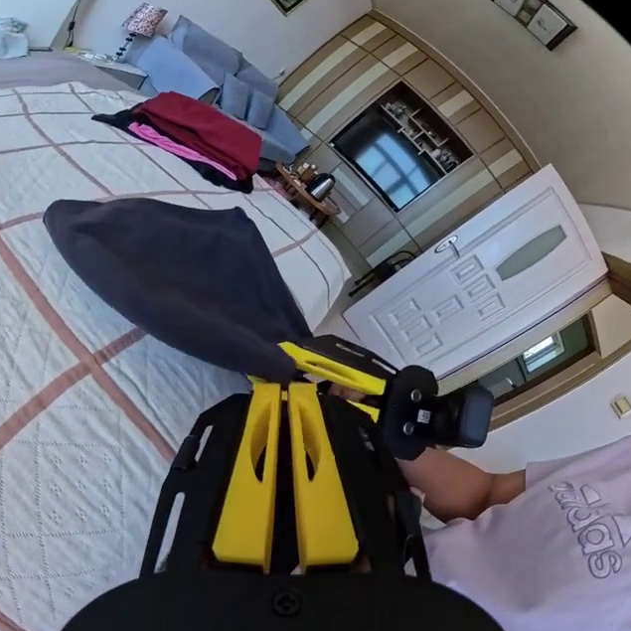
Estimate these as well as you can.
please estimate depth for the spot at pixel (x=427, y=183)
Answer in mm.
3276 millimeters.
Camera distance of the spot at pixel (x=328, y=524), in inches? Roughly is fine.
2 inches.
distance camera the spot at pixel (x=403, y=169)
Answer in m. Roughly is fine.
3.30 meters.
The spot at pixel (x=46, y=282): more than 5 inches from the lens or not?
Yes.
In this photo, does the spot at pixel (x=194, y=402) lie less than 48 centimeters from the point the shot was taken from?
Yes.
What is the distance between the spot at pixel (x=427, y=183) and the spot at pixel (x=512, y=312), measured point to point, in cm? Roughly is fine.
215 centimeters.
